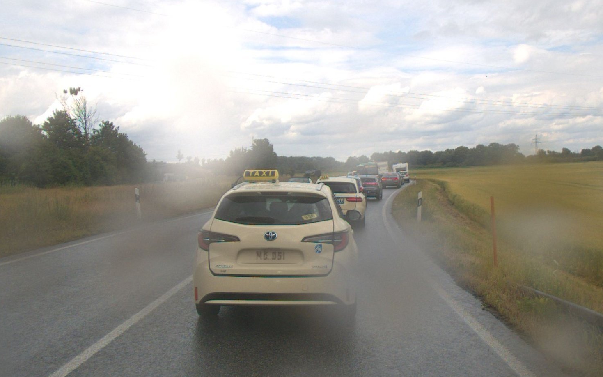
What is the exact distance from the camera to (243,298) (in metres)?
6.35

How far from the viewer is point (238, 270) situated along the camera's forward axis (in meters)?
6.32

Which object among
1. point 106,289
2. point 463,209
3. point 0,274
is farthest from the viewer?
point 463,209

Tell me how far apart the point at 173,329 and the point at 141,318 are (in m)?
1.01

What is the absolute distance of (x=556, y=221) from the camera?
25633mm

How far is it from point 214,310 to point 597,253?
11855 mm

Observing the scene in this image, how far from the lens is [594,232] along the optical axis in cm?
2128

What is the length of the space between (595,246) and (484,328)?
10798 mm

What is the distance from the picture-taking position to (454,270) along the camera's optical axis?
1085 centimetres

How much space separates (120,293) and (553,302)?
5.42 m

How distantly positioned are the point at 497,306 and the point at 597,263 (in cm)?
901

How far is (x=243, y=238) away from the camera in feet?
20.7

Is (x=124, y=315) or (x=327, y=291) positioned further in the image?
(x=124, y=315)

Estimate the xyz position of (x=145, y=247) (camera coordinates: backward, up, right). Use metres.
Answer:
(-14.33, -1.20, -3.33)

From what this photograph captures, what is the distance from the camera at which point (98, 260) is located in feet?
39.6

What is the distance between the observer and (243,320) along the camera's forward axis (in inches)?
255

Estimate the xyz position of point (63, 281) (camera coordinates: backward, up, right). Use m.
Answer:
(-9.85, -1.30, -3.47)

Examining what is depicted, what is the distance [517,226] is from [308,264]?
61.5 ft

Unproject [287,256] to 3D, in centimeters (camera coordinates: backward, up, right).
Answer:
(-631, -62, -13)

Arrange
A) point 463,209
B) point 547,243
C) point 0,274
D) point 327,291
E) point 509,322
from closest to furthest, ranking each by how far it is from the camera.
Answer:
point 327,291 < point 509,322 < point 0,274 < point 547,243 < point 463,209

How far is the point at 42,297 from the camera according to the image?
8.61 metres

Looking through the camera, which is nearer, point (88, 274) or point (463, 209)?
point (88, 274)
